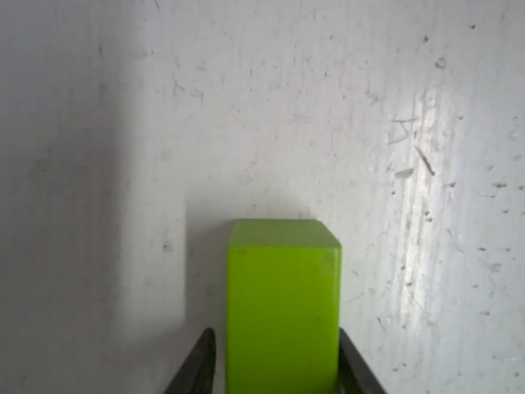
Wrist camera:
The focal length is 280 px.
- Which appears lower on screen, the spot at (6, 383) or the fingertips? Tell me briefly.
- The spot at (6, 383) is lower in the frame.
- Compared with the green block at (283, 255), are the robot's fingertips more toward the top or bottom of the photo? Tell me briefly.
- The robot's fingertips are nearer the bottom of the photo than the green block at (283, 255).
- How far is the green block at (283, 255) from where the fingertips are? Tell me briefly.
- Close to 42 mm.
